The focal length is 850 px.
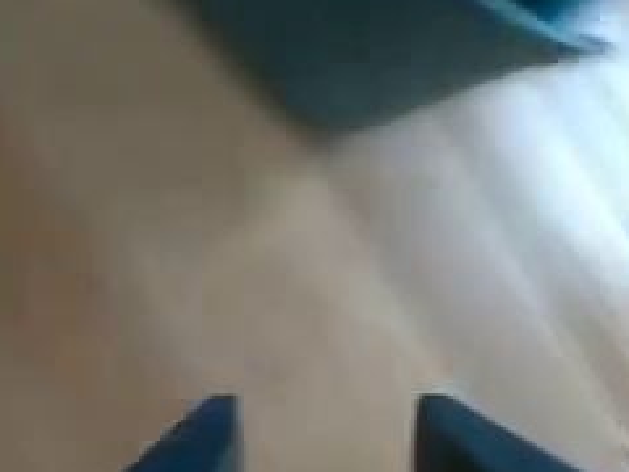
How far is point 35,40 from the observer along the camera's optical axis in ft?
0.62

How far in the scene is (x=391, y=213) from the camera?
22.8 cm

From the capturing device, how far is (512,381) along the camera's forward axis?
0.762ft

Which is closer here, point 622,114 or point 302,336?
point 302,336

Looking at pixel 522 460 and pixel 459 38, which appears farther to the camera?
pixel 459 38

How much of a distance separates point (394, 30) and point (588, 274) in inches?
4.17

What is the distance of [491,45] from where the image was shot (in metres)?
0.19

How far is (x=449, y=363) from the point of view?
8.79 inches

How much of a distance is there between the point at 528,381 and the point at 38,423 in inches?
5.23

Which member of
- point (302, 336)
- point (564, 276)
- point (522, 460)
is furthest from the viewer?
point (564, 276)

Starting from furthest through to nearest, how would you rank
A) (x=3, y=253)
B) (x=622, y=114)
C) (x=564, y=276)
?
(x=622, y=114), (x=564, y=276), (x=3, y=253)

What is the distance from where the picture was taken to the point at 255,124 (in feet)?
0.70

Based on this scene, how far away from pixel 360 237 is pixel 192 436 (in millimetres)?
135

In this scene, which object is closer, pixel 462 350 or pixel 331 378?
pixel 331 378

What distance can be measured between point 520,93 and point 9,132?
6.07 inches

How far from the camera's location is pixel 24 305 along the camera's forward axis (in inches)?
6.78

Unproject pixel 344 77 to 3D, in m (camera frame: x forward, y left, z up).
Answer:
(0.211, -0.007, 0.038)

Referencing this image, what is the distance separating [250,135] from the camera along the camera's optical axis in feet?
0.69

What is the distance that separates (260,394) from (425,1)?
9.4cm

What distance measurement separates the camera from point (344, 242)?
21.7 cm

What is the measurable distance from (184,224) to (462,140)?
92 millimetres

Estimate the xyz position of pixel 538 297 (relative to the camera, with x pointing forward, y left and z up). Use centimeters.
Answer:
(24.6, -6.3, -1.8)

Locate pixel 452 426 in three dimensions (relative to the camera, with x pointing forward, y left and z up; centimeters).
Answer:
(9.4, -1.5, -2.1)
